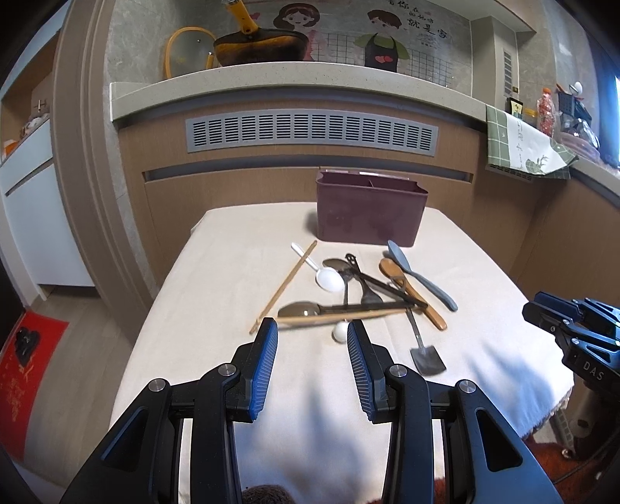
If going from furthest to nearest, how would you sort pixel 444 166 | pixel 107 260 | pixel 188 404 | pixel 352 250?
pixel 444 166, pixel 107 260, pixel 352 250, pixel 188 404

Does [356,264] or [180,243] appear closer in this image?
[356,264]

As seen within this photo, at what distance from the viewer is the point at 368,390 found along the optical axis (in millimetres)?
71

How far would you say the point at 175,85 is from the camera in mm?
335

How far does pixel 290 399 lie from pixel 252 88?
53.3 cm

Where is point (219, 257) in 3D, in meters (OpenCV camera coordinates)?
(-0.147, -0.007, 0.365)

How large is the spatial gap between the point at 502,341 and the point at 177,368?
1.284 feet

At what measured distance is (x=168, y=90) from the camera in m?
0.34

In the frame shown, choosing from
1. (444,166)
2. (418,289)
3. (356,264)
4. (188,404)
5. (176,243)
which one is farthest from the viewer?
(176,243)

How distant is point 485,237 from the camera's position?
2.134 feet

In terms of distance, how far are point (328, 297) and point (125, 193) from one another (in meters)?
0.57

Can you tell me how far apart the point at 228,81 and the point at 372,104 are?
311mm

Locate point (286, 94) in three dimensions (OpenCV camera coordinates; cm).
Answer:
(-5.2, -34.9, 40.8)

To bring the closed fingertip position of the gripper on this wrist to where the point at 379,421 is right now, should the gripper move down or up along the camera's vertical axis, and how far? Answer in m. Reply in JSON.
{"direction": "down", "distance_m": 0.018}

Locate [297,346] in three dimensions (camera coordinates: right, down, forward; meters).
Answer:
(-0.015, 0.088, 0.238)

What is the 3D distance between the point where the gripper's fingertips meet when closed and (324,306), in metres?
0.16

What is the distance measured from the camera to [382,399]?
66 millimetres

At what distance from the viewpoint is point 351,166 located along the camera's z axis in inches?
20.36

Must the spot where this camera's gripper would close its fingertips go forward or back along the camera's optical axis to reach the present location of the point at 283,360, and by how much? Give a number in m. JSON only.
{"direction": "forward", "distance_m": 0.092}

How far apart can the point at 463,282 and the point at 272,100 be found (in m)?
0.50

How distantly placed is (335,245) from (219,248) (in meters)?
0.20

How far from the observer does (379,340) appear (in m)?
0.24

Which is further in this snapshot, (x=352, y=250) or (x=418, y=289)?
(x=352, y=250)

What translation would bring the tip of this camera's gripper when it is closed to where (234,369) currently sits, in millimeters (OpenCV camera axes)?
(-27, 4, -54)

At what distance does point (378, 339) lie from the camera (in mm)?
246

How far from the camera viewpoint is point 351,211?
1.228 feet

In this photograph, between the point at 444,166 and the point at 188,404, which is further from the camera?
the point at 444,166
